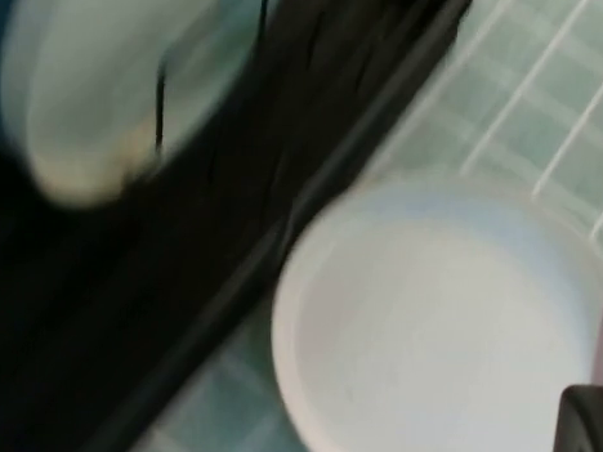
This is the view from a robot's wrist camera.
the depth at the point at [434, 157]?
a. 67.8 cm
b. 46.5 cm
b. 46.5 cm
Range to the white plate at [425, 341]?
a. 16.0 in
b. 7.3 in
a. 16.0 in
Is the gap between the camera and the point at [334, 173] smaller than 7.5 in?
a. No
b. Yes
a. No
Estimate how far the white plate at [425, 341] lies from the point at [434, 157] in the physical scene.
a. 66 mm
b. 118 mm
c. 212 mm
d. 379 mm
b. 118 mm
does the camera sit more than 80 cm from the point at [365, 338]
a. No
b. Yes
a. No
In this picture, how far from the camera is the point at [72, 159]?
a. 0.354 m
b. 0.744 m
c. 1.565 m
a. 0.354 m
